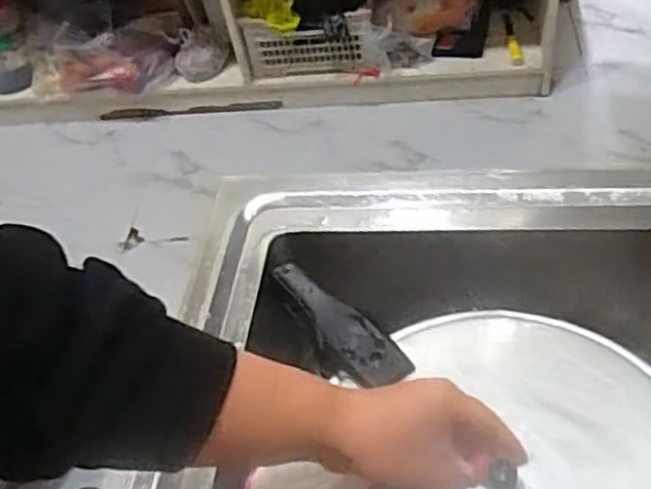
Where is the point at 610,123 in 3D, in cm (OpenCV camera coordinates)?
(69.3, -29.3, 168.3)

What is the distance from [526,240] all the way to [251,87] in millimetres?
1228

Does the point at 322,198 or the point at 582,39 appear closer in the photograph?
the point at 322,198

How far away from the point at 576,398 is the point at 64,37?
161.0 centimetres

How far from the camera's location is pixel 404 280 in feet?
2.311

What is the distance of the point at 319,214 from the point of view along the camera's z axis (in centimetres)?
70.7

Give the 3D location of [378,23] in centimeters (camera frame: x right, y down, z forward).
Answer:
(12.2, -51.3, 164.6)

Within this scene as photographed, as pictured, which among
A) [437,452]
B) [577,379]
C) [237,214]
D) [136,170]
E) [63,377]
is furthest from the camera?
[136,170]

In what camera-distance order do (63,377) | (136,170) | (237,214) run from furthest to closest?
(136,170) → (237,214) → (63,377)

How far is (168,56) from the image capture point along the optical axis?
1.808 meters

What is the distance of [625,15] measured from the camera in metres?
1.808

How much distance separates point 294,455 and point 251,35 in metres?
1.394

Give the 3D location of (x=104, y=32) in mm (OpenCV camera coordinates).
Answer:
(-524, -507, 1758)

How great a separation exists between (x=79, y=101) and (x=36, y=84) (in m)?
0.116

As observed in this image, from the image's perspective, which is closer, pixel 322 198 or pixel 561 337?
pixel 561 337

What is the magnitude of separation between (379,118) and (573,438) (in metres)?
1.325

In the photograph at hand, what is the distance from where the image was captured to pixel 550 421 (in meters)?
0.520

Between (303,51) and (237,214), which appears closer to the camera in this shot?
(237,214)

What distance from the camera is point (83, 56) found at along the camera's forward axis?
178.1cm

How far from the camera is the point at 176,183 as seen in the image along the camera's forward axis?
1.680 meters

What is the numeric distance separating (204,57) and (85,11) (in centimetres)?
29.7

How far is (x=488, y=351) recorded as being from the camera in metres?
0.572

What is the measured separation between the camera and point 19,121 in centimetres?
191.9
